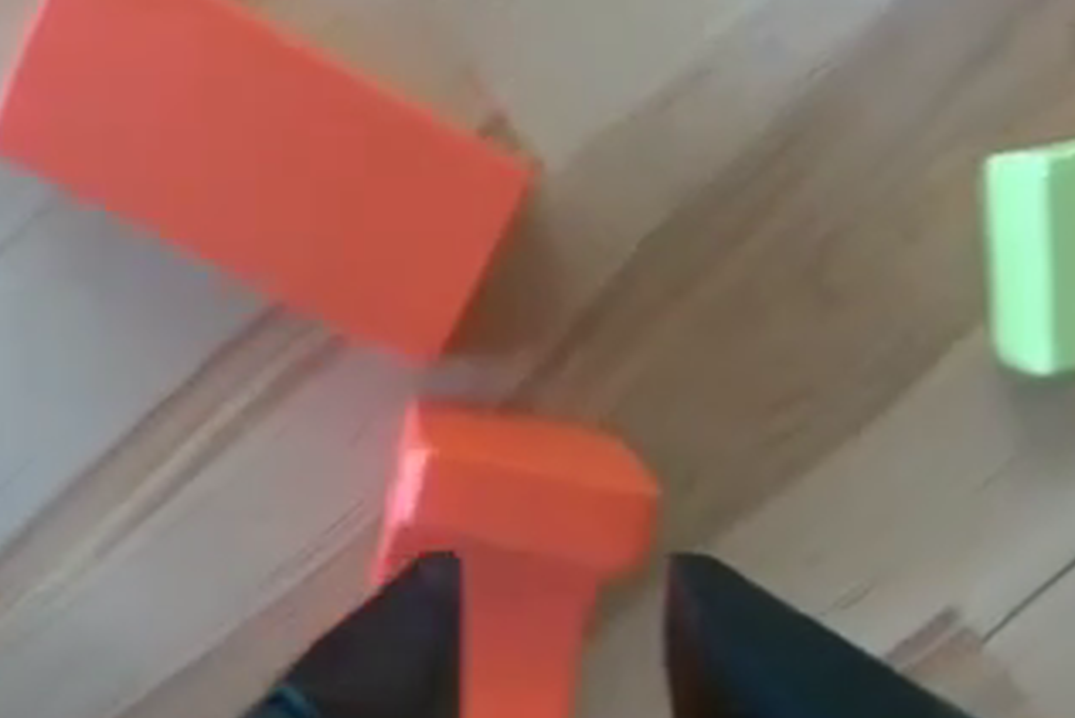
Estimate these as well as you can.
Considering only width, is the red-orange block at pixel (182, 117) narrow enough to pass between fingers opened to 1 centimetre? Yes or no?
no

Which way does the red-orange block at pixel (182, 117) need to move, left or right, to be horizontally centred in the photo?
right

